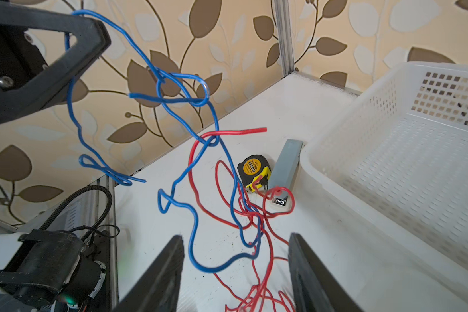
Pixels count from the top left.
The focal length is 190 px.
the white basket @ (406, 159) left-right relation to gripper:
right
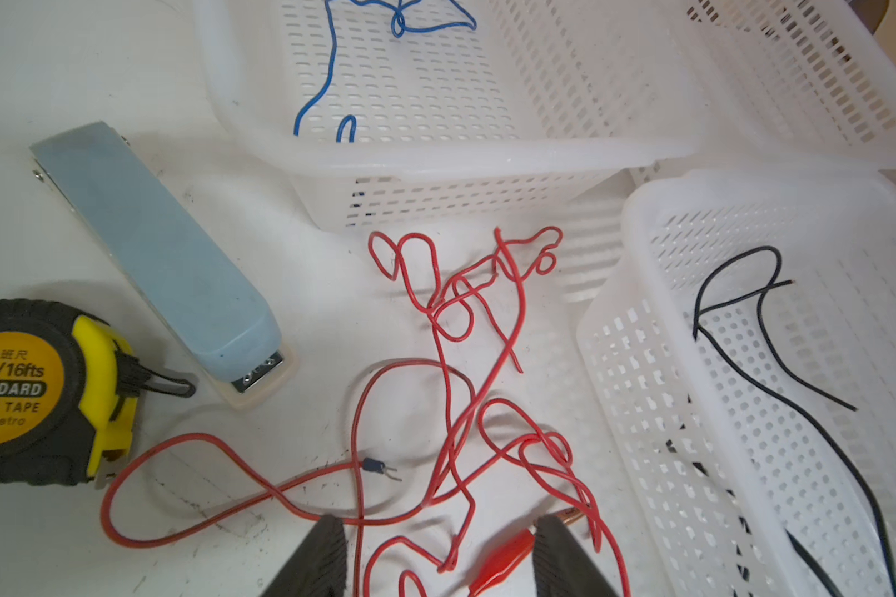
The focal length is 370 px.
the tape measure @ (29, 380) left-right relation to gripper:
left
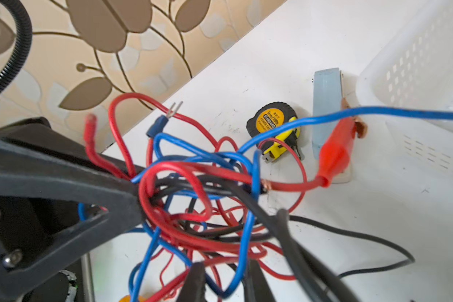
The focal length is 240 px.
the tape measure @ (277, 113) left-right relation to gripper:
right
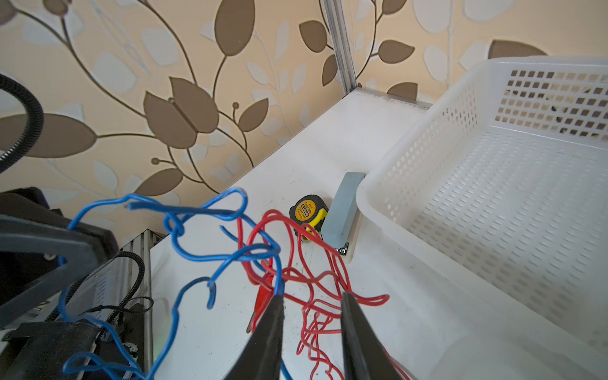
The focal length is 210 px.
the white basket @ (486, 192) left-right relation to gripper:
right
